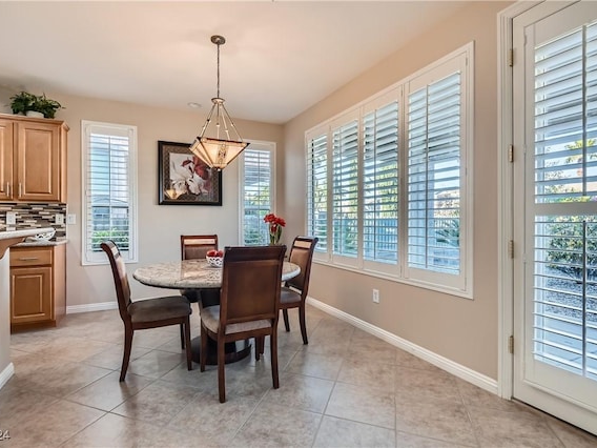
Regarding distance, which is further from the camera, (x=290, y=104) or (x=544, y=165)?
(x=290, y=104)

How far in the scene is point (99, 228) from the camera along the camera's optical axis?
3.91 m

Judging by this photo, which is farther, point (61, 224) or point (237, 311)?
point (61, 224)

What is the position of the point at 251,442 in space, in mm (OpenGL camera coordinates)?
(-243, -1121, -1628)

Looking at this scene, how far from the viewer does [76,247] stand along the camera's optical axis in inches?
150

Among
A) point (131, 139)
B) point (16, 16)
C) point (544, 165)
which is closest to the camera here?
point (544, 165)

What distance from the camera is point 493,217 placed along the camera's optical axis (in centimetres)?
215

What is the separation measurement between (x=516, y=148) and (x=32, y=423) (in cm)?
327

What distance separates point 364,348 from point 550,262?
62.5 inches

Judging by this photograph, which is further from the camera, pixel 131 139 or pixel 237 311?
pixel 131 139

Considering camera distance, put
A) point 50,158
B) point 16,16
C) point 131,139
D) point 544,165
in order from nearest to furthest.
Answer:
point 544,165
point 16,16
point 50,158
point 131,139

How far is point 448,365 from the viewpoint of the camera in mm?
2435

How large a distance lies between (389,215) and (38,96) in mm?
4151

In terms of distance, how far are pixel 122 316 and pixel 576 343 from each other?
2.75 metres

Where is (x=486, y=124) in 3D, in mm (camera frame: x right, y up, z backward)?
(1254, 666, -2186)

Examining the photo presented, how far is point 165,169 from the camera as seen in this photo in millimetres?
4262

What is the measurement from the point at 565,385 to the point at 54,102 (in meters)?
5.13

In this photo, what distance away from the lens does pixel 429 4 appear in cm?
231

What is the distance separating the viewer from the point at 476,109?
7.35 ft

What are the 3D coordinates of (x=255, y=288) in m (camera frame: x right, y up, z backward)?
(-0.28, -0.42, -2.06)

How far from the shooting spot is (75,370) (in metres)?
2.35

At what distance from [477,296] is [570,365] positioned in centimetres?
59

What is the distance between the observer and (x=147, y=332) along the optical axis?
318cm
